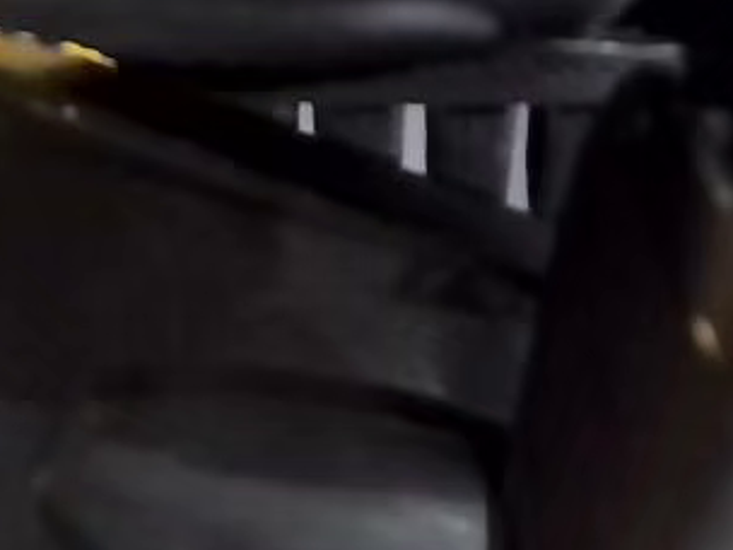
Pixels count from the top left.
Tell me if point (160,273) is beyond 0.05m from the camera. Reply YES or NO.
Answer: YES
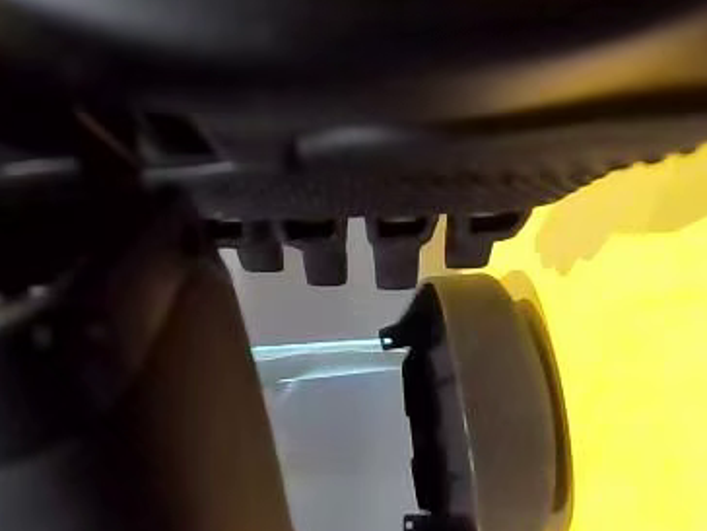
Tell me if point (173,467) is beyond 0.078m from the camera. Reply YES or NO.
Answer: NO
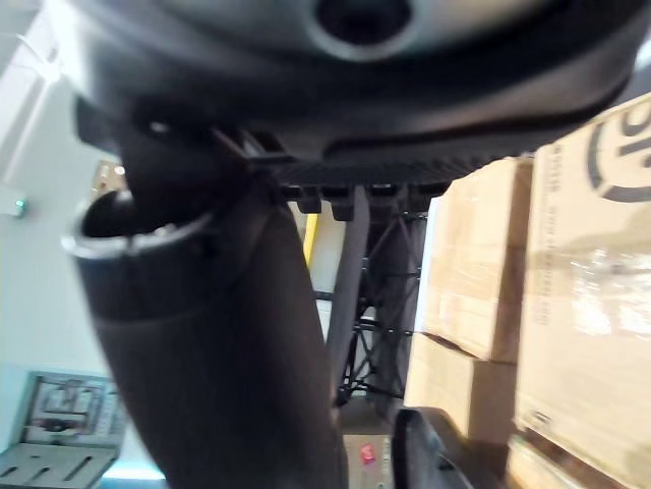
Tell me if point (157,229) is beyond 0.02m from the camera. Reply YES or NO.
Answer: YES
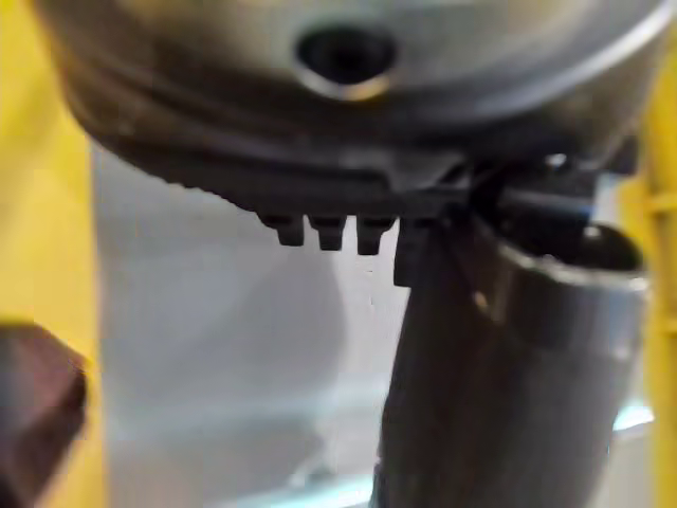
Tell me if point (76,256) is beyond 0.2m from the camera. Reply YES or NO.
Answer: NO
